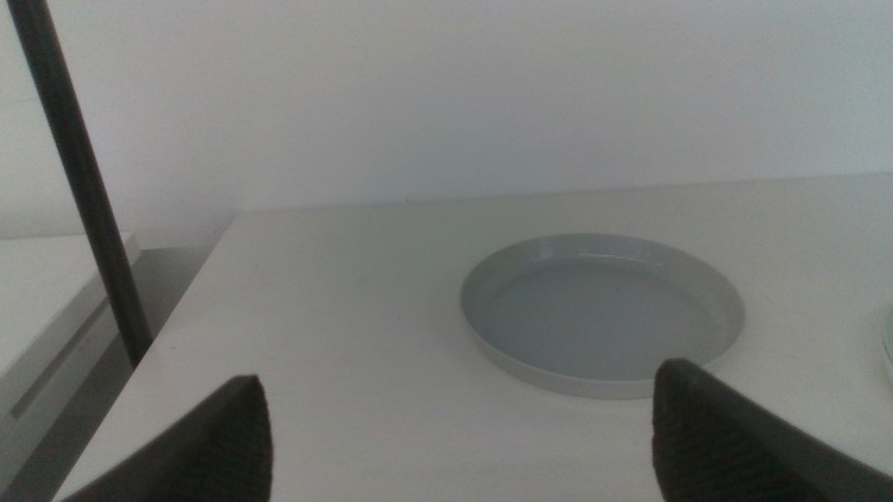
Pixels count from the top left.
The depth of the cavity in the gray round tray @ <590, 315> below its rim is 1.6cm.
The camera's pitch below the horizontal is 27°.
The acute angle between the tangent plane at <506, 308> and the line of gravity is 90°.
